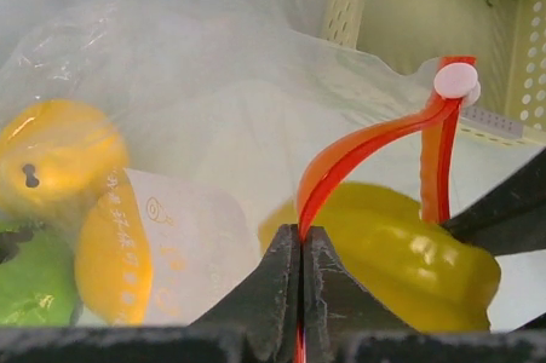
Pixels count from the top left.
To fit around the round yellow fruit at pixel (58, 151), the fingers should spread 75 mm.
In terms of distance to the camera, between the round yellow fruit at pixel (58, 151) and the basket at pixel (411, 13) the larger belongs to the basket.
